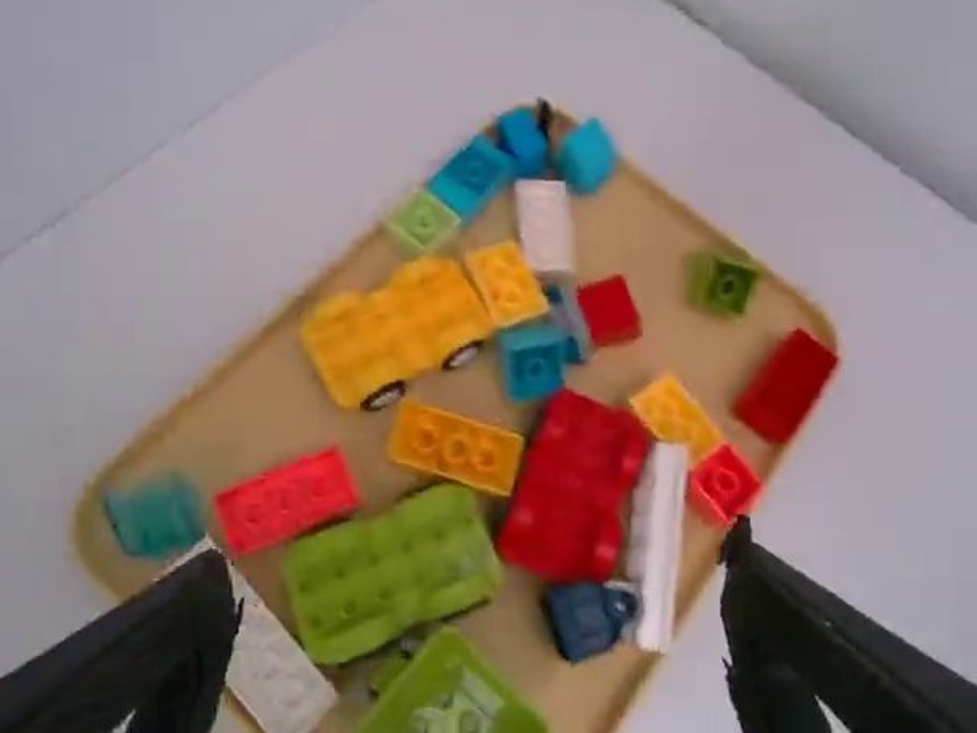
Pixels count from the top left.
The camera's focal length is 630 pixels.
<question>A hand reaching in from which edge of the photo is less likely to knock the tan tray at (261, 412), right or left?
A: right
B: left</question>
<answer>A: right</answer>
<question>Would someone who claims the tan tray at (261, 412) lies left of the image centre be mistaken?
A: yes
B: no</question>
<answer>B: no</answer>
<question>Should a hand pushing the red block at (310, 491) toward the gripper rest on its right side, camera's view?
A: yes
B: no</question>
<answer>B: no</answer>
